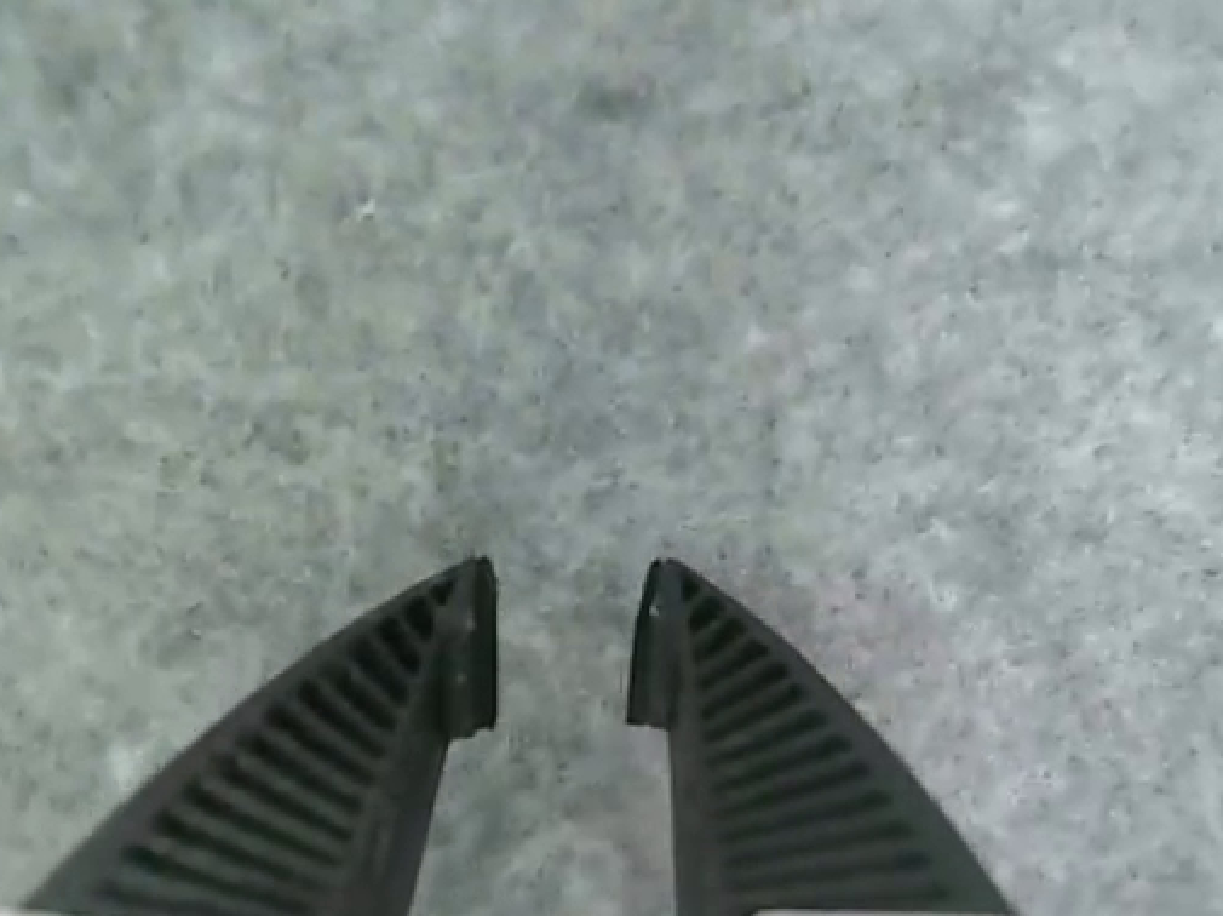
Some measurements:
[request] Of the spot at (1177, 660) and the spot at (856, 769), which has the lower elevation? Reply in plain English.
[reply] The one that's lower is the spot at (1177, 660).
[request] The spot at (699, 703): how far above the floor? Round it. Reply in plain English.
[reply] Relative to the floor, the height of the spot at (699, 703) is 3 centimetres.
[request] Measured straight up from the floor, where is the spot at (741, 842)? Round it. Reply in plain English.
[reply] Measured up from the floor, the spot at (741, 842) is at 5 centimetres.
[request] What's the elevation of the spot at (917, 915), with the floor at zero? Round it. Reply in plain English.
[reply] Measured up from the floor, the spot at (917, 915) is at 6 centimetres.
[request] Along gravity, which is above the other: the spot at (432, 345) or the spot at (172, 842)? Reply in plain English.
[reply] The one that's higher is the spot at (172, 842).
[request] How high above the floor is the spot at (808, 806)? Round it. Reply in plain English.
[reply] The spot at (808, 806) is 5 centimetres above the floor.
